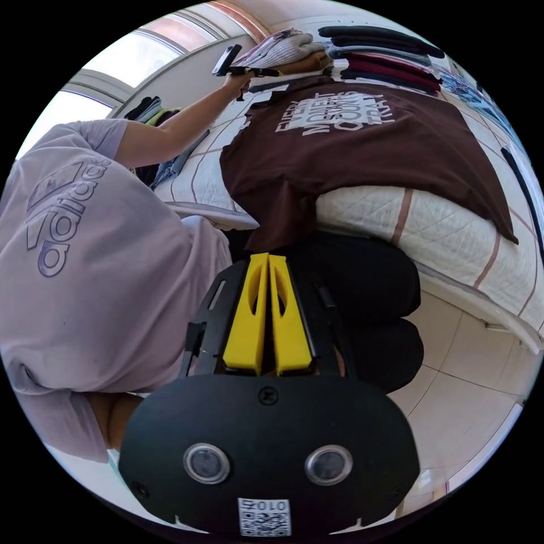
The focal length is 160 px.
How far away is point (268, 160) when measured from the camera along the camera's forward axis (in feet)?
0.906

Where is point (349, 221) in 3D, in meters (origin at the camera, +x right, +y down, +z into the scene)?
(0.140, -0.098, 0.249)

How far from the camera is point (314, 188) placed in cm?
24.2

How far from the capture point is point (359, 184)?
20.3 cm

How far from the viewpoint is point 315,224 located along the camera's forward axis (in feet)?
0.928

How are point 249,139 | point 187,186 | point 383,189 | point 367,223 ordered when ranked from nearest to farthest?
point 383,189
point 367,223
point 249,139
point 187,186

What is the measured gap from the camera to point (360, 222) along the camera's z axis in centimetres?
23.8

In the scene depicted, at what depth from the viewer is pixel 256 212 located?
0.349 m

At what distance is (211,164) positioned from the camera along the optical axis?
0.396 metres

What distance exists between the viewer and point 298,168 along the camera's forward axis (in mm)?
241

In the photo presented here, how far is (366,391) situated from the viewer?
4.3 centimetres

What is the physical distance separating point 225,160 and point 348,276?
0.406 meters

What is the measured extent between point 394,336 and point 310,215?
9.88 inches

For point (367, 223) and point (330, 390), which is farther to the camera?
point (367, 223)

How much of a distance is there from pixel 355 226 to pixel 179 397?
1.010 feet

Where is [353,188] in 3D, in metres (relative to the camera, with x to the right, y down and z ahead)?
(0.134, -0.142, 0.214)

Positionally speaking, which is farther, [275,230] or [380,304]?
[275,230]

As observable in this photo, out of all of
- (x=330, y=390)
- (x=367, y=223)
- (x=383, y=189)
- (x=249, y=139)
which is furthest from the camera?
(x=249, y=139)

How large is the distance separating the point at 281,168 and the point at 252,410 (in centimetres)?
32.9

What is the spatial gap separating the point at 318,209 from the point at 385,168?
0.139 m

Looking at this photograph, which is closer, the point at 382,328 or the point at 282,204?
the point at 382,328

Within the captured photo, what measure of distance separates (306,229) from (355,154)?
161mm

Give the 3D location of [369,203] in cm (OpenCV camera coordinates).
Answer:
(15.8, -11.7, 21.0)
